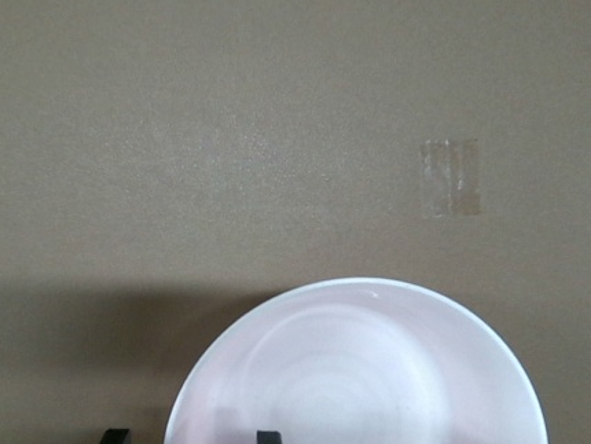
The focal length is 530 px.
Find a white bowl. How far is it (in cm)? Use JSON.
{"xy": [400, 403], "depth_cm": 19.8}
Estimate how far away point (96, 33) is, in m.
0.194
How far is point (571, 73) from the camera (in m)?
0.202
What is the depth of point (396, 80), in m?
0.199
